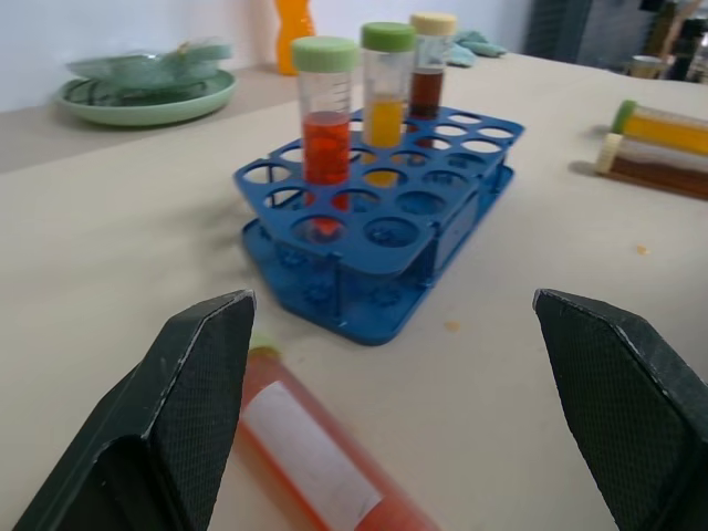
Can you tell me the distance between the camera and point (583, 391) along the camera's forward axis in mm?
81

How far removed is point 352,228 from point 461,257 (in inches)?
3.54

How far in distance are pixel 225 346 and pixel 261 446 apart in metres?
0.08

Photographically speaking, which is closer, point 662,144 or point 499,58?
point 662,144

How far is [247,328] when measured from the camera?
0.312 feet

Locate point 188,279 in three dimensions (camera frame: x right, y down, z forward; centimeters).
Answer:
(-9.4, 0.5, 24.7)

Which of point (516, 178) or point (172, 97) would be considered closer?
point (516, 178)

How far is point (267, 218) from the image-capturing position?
0.22m

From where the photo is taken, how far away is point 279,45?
2.015ft

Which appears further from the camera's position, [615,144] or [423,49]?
[615,144]

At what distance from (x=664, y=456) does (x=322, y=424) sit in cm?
10.6

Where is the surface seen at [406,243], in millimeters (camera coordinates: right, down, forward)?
(26, -13, 216)

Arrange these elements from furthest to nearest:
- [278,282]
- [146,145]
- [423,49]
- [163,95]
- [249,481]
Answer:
[163,95] > [146,145] > [423,49] > [278,282] > [249,481]

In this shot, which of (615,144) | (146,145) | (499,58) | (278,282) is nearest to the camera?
(278,282)

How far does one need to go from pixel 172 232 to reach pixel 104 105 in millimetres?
273

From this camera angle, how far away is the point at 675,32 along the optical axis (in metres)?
1.11

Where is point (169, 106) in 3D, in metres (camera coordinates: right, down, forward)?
(-0.193, -0.172, 0.450)

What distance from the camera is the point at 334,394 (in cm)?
18.5

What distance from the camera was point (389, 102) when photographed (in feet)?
0.93

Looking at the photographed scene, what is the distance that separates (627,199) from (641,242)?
0.07 metres

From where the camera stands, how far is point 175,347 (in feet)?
0.22

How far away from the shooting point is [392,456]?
16.3 cm

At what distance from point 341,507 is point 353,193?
0.553ft
